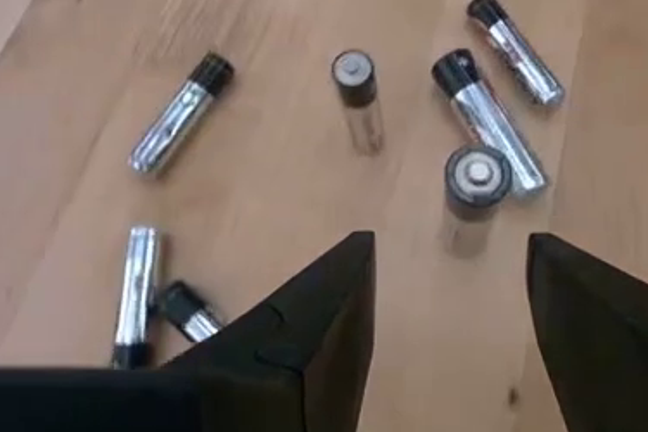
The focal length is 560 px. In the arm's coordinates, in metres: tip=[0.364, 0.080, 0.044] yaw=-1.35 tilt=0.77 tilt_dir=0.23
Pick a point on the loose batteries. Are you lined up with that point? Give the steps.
Loose batteries: at (477, 173)
Going straight down, the gripper lands at: (447, 303)
Error right in the picture ≈ 0.005 m
Error up in the picture ≈ 0.018 m
Picture right, in the arm's axes = (cos(yaw), sin(yaw)) = (cos(-1.35), sin(-1.35)) = (0.219, -0.976)
Picture up, in the arm's axes = (-sin(yaw), cos(yaw)) = (0.976, 0.219)
Move = error right × picture right + error up × picture up = 0.005 × (0.219, -0.976) + 0.018 × (0.976, 0.219) = (0.019, -0.001) m
Goal = tip + move = (0.364, 0.080) + (0.019, -0.001) = (0.383, 0.079) m
Distance to move = √(0.019² + (-0.001)²) = 0.019 m
Lined up (within 0.02 m)? 0.019 < 0.02, so yes
